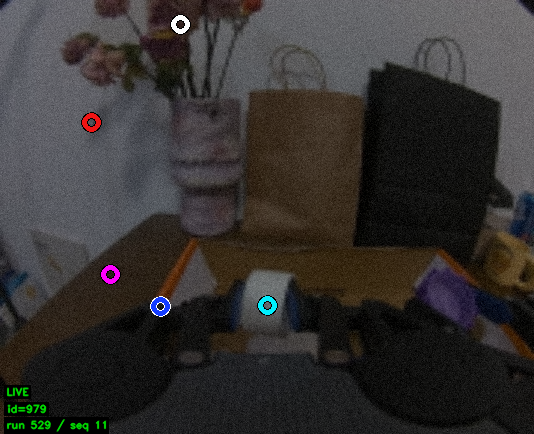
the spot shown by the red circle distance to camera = 51.0 centimetres
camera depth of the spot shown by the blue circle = 8.9 centimetres
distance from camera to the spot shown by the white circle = 23.4 centimetres
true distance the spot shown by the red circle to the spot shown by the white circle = 45.2 centimetres
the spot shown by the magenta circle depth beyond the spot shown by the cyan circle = 19.7 centimetres
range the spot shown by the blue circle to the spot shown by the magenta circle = 29.9 centimetres
